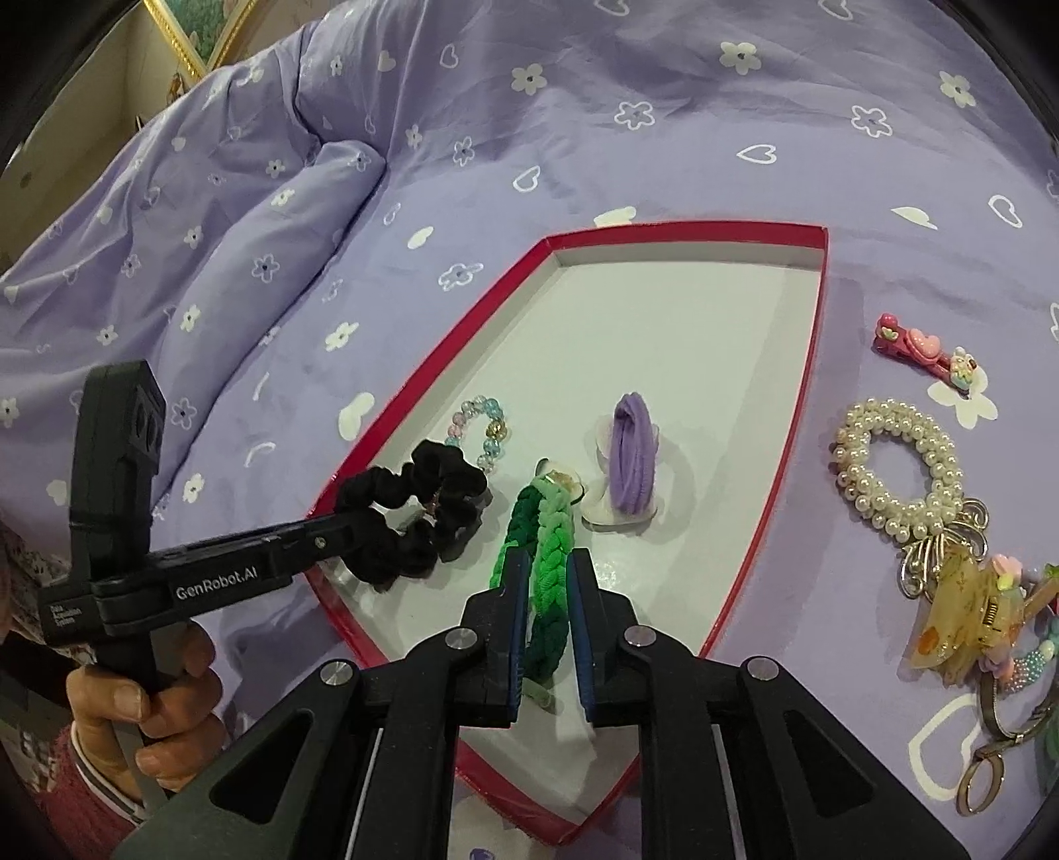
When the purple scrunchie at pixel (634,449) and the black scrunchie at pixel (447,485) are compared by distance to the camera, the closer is the purple scrunchie.
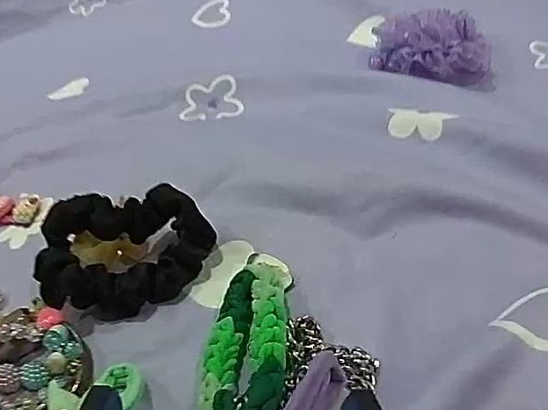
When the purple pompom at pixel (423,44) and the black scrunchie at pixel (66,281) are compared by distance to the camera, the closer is the black scrunchie.
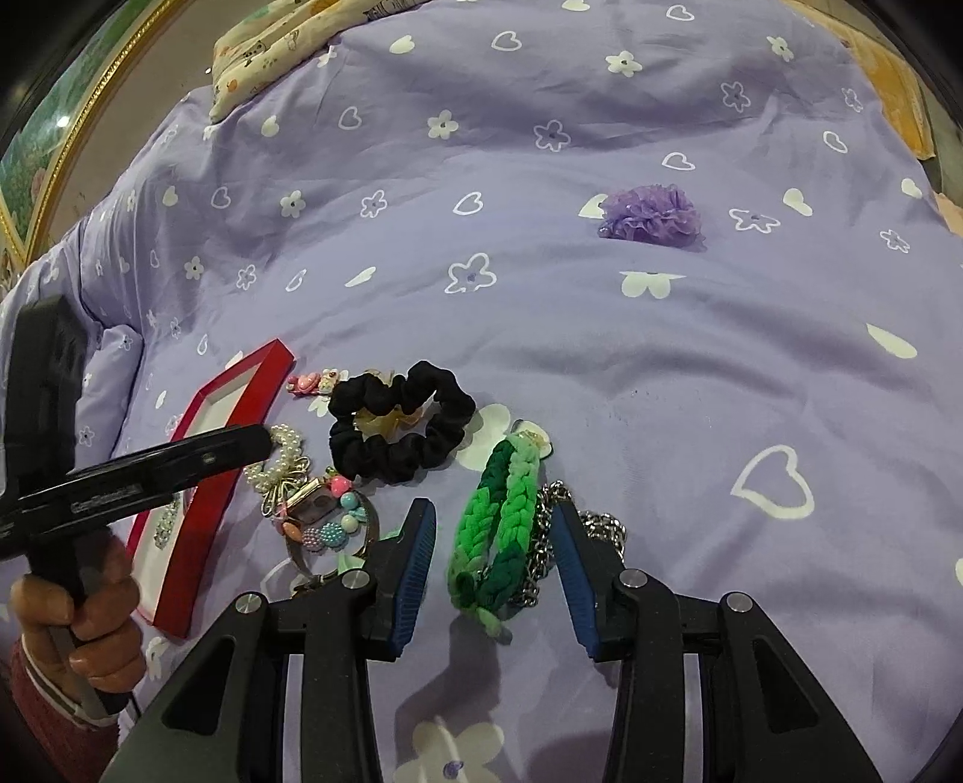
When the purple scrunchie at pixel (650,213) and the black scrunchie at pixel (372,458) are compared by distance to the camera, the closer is the black scrunchie.
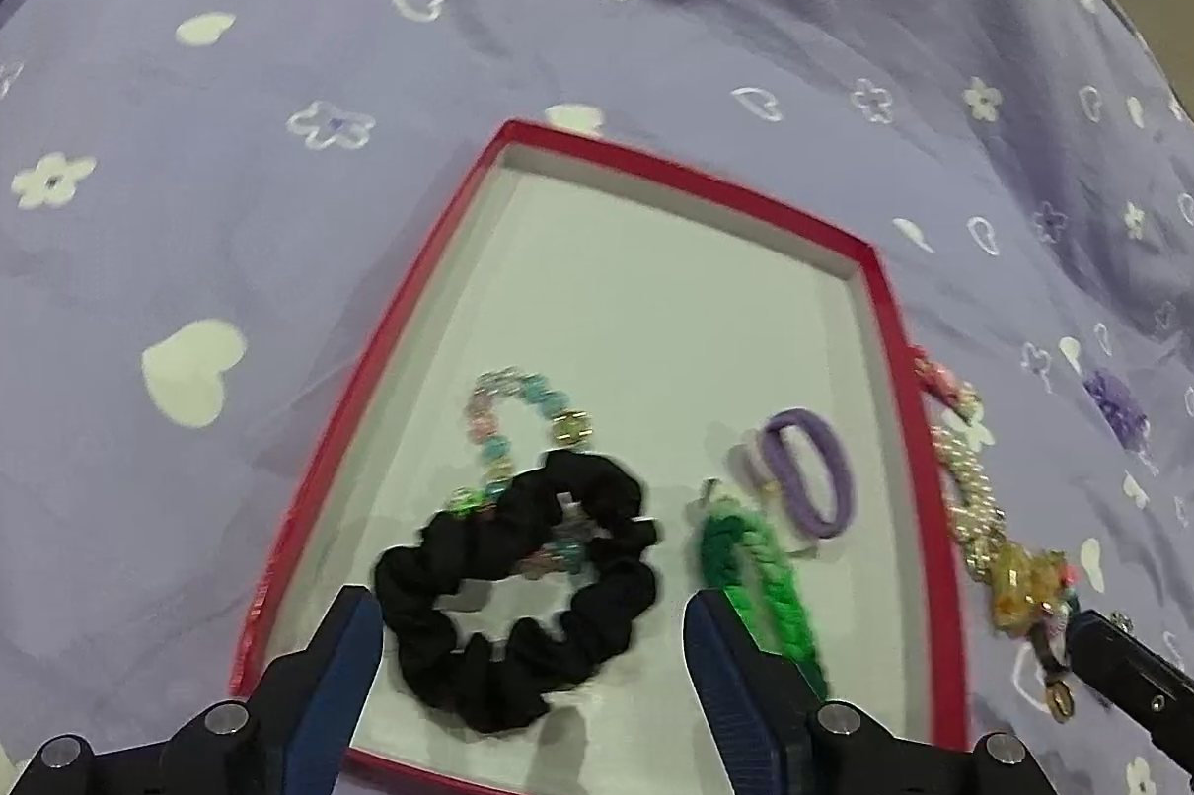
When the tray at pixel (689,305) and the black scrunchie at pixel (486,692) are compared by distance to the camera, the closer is the black scrunchie.
